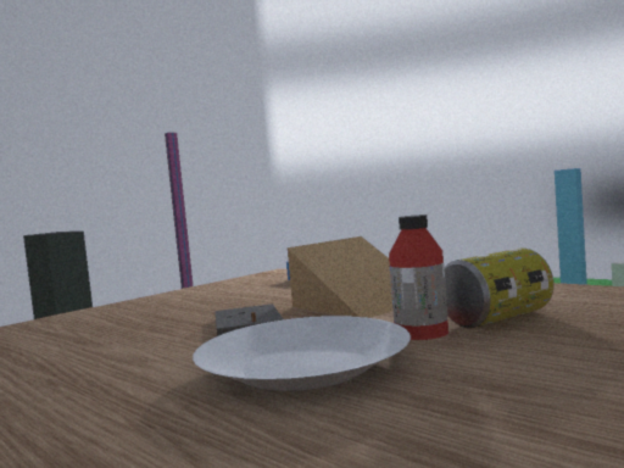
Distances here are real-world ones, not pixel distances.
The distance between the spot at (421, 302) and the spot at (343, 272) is 21.2cm.
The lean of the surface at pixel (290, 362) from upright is 90°.
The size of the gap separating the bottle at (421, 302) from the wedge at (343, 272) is 7.0cm.
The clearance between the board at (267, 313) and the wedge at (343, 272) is 3.6cm.
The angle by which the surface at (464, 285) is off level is 90°.
